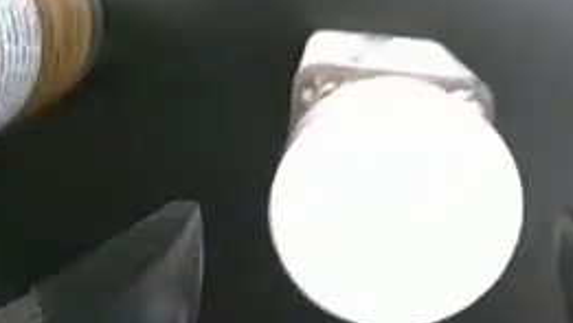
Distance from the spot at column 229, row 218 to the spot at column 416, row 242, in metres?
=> It's about 0.14 meters.
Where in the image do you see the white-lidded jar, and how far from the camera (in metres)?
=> column 396, row 196, 0.11 meters
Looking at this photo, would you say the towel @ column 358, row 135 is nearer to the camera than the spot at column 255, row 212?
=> This photo doesn't show any towel.
